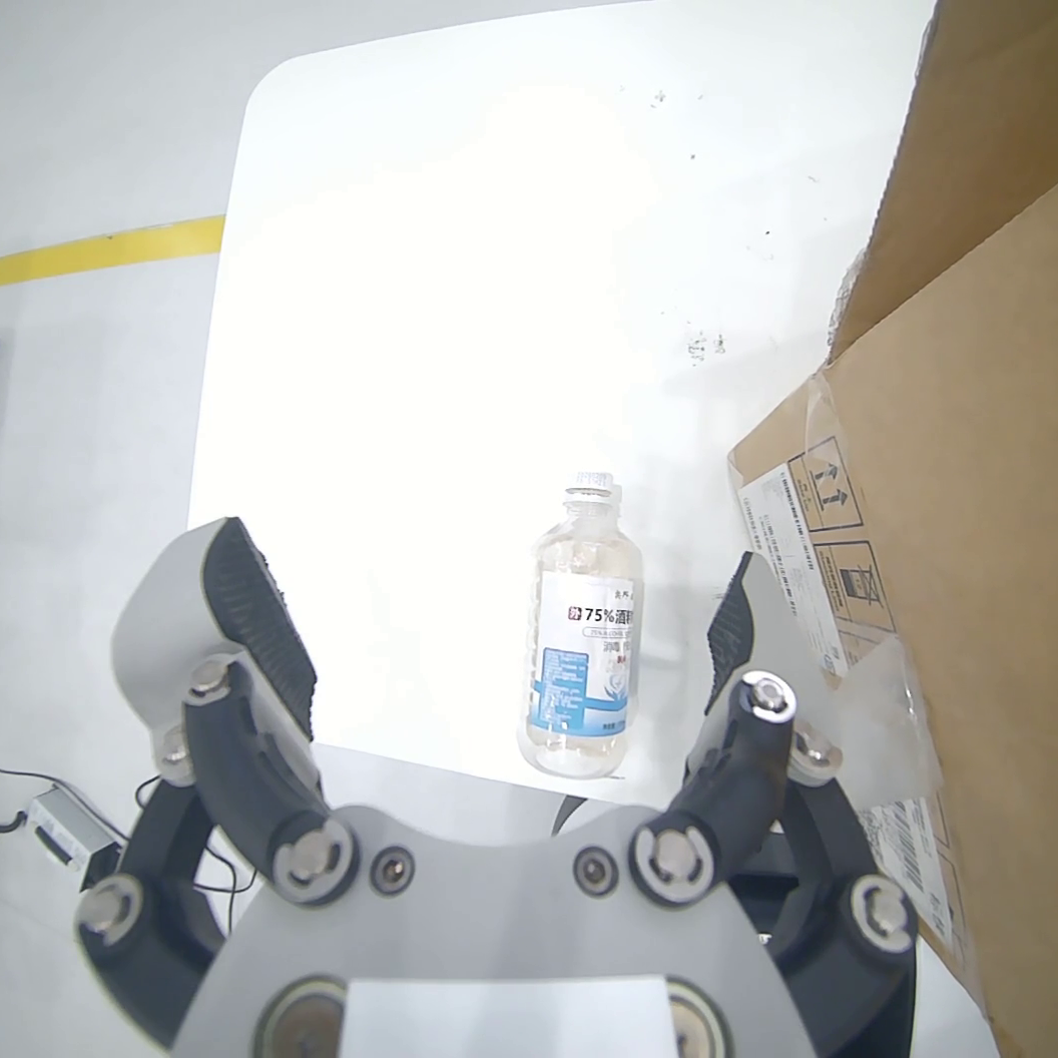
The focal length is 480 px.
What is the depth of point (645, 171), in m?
0.34
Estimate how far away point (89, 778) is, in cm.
114.9
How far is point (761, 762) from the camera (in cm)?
7.5
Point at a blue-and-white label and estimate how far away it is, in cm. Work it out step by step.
Location: (586, 615)
Opposite edges: (576, 735), (590, 576)
Apparent size = sqrt((590 - 576)**2 + (735 - 576)**2) = 160 px
Actual size ~ 8.9 cm
Distance from the camera = focal length * actual size / apparent size = 480 * 8.9 / 160 = 26.7 cm
